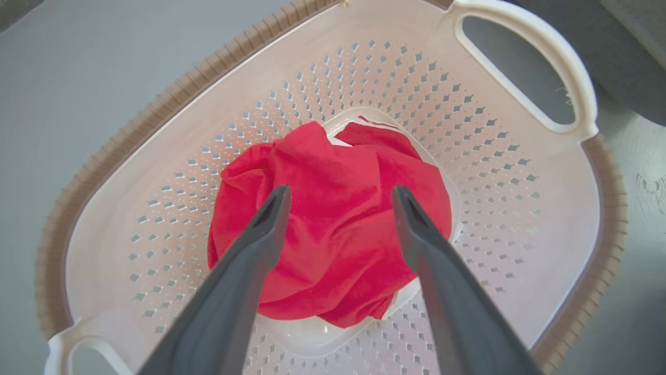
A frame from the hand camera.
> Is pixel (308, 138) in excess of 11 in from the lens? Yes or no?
No.
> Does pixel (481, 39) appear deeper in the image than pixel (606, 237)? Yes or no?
Yes.
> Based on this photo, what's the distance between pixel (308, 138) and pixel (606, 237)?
Approximately 7 in.
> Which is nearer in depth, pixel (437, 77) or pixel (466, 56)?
Pixel (466, 56).
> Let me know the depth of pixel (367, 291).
Approximately 8 in.
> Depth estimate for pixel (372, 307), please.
Approximately 8 in.
